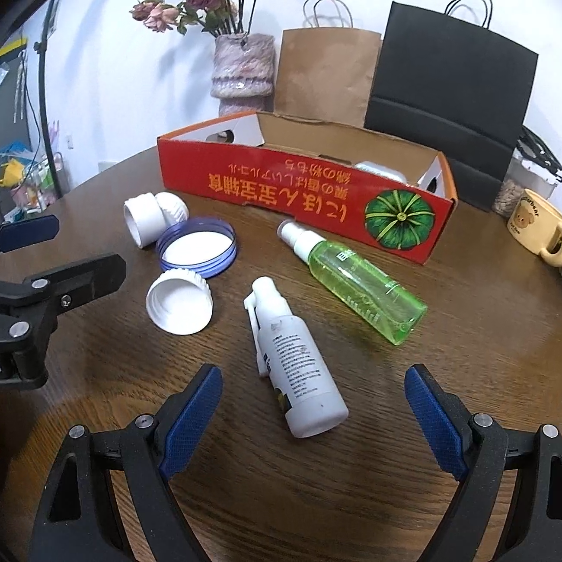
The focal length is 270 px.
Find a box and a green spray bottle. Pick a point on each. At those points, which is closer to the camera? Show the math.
Box: pixel (292, 166), depth ≈ 21.0 cm
Green spray bottle: pixel (378, 299), depth ≈ 15.8 cm
Depths: 15.8 < 21.0
Answer: green spray bottle
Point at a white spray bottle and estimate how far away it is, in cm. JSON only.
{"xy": [311, 403], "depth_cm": 10.7}
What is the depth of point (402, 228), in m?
0.214
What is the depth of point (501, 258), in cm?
27.3
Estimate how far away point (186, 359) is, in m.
0.140
